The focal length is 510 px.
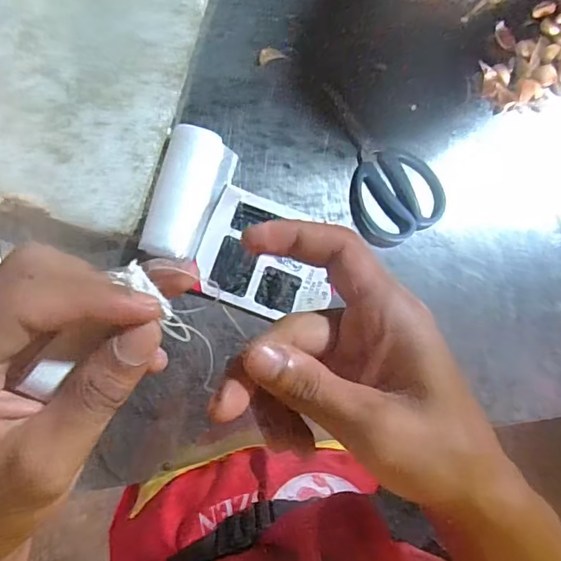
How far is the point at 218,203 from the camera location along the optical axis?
54.7 cm

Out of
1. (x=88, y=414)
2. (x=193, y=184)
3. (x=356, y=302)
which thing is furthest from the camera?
(x=193, y=184)

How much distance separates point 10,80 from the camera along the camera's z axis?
1.808ft

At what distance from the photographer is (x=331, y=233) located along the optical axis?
0.225 metres

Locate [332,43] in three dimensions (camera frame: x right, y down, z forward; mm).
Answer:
(60, -274, 588)

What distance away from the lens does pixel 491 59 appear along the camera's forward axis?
57.8 centimetres

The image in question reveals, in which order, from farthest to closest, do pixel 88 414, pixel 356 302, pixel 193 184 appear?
pixel 193 184, pixel 356 302, pixel 88 414

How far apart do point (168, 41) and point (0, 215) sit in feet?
0.986

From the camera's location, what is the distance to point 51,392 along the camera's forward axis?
0.656 ft

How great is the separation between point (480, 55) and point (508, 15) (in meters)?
0.057

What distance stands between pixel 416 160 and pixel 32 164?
0.418 metres

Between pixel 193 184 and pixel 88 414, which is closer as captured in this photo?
pixel 88 414

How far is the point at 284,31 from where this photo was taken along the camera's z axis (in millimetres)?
577

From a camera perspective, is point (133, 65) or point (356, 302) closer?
point (356, 302)

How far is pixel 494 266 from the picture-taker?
0.562 m

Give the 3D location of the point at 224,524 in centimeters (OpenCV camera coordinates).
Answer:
(-4.4, 19.3, 40.3)

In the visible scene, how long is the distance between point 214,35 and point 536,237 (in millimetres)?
430

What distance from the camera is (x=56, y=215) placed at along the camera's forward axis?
0.536m

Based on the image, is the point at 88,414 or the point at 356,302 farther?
the point at 356,302

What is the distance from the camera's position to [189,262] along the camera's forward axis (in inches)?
21.24

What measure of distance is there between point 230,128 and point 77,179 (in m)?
0.174

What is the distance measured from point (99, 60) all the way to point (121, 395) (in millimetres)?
485

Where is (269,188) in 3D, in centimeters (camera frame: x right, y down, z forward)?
(-1.3, -10.2, 56.2)
